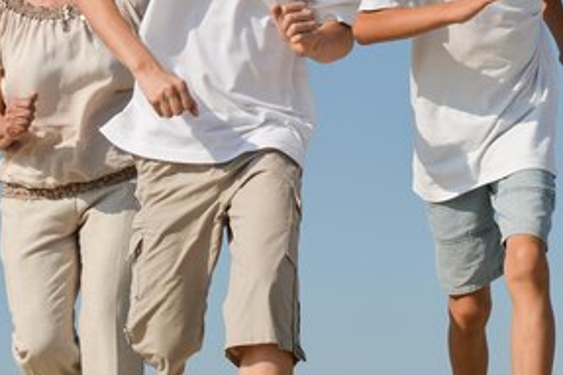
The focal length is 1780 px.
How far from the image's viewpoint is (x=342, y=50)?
21.3ft

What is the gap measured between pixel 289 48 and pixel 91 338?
183 centimetres

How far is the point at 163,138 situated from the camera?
21.6 feet

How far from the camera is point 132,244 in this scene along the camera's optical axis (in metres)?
6.82

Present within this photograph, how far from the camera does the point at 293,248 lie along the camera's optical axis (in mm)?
6420

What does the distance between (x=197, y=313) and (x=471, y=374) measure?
1.23 meters

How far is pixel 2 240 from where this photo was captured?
26.6ft

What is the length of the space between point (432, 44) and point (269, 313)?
144cm

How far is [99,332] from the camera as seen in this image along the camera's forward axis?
765 centimetres

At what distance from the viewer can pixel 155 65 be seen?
6230 mm

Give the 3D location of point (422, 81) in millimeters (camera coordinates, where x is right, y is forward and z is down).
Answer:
(566, 7132, -425)

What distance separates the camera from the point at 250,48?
648 cm

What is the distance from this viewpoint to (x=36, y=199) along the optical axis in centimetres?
790

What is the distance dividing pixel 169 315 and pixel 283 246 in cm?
59

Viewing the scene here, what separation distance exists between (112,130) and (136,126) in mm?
103

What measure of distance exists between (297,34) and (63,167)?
183 cm

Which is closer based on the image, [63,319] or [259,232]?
[259,232]

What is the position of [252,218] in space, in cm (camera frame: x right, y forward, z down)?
(-10, 640, 11)

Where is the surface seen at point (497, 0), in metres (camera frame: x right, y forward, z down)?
(0.83, 6.81, -0.72)
